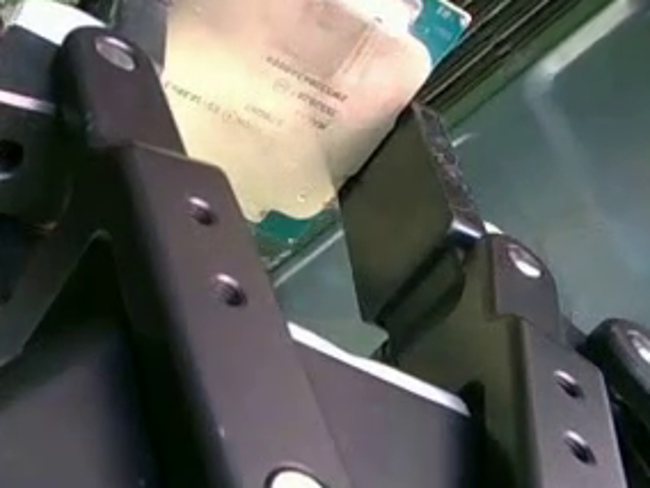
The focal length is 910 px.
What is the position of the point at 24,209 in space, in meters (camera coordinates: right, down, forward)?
(-0.037, -0.004, 0.107)

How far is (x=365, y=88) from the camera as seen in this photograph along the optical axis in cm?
14.9

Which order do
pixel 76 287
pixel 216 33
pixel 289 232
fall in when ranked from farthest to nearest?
pixel 289 232
pixel 216 33
pixel 76 287

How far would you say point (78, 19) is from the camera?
124mm

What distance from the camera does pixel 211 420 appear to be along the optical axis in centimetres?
6.8

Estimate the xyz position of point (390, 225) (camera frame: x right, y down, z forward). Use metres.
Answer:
(0.010, -0.003, 0.147)

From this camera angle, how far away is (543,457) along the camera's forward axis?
8.9 cm

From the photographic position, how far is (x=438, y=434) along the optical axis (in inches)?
3.74

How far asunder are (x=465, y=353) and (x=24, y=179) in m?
0.06

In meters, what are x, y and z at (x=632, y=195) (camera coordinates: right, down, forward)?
(0.091, -0.015, 0.285)

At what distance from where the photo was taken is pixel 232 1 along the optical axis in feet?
0.45

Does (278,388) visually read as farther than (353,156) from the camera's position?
No

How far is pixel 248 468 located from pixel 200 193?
0.03 metres

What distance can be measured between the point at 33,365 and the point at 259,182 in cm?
9.0

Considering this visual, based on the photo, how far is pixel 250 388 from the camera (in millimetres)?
73

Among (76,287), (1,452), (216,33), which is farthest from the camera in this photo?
(216,33)

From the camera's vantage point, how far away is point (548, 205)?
1.010 ft

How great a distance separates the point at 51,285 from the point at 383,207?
69mm

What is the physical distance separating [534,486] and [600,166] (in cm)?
23.2

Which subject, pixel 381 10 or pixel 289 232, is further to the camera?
pixel 289 232

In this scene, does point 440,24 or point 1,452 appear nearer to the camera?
point 1,452

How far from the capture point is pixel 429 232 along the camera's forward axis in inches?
5.41

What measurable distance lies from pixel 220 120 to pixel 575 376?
2.81 inches
